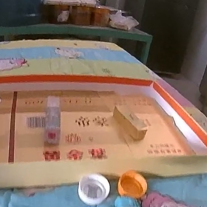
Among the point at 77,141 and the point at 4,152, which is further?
the point at 77,141

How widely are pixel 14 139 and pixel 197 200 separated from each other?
23.3cm

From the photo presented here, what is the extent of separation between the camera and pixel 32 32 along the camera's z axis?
1033 mm

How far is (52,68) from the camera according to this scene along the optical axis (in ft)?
1.772

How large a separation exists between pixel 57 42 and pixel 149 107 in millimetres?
486

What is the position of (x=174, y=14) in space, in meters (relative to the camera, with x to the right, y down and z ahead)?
(0.678, -0.903, 2.139)

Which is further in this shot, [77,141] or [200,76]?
[200,76]

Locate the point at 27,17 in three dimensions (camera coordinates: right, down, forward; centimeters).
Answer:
(-33.5, -41.5, 101.9)

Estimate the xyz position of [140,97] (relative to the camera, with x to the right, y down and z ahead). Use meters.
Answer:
(0.071, -0.014, 0.457)

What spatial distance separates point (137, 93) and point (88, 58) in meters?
0.241

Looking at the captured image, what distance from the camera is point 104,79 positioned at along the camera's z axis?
44.1cm

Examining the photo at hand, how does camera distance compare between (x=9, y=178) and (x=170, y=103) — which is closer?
(x=9, y=178)

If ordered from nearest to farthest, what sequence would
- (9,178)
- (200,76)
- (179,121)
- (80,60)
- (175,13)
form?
(9,178) → (179,121) → (80,60) → (175,13) → (200,76)

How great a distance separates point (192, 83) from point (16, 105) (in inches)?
91.39

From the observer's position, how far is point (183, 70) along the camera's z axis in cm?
255.7

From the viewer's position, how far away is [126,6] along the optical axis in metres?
2.245

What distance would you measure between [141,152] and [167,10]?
2121 millimetres

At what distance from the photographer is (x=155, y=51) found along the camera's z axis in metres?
2.286

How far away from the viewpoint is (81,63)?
60.3cm

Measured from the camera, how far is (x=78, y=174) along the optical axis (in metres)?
0.227

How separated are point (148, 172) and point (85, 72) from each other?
0.337 meters

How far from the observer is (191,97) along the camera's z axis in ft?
6.680

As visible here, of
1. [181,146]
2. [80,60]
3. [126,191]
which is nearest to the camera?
[126,191]
